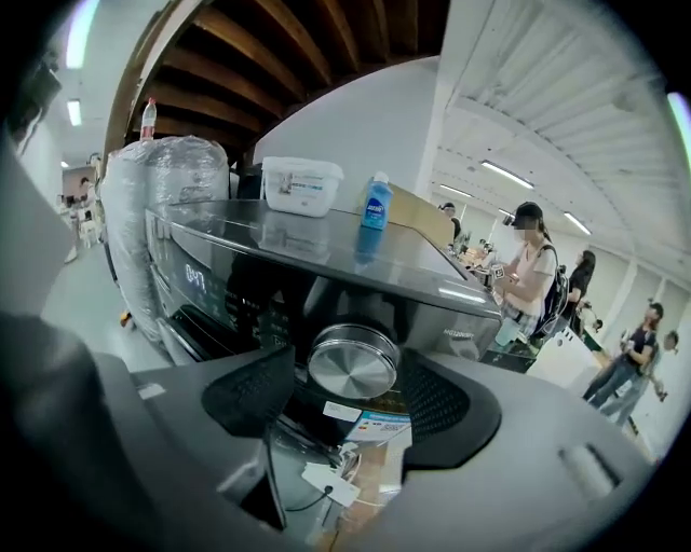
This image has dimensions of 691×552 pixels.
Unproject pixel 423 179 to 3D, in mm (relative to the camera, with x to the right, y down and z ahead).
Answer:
(832, -980, 1512)

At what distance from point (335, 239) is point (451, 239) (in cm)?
86.0

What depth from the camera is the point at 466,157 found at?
2.762 m

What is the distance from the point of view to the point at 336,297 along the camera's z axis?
107 mm

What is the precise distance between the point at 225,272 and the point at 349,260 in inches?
4.34

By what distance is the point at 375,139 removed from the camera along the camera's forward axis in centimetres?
119.8

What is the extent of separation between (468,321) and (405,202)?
92.9 centimetres

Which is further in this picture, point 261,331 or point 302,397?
point 302,397

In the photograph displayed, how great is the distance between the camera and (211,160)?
0.512 metres

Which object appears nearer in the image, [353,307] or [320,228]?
[353,307]

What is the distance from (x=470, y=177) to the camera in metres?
3.468

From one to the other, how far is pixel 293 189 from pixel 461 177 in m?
5.343

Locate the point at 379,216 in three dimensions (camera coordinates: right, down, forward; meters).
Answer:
(0.068, -0.112, 0.320)

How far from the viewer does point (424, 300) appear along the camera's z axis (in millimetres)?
98

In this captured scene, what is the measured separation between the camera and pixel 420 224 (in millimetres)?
797

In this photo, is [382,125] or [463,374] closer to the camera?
[463,374]

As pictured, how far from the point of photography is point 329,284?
0.105m
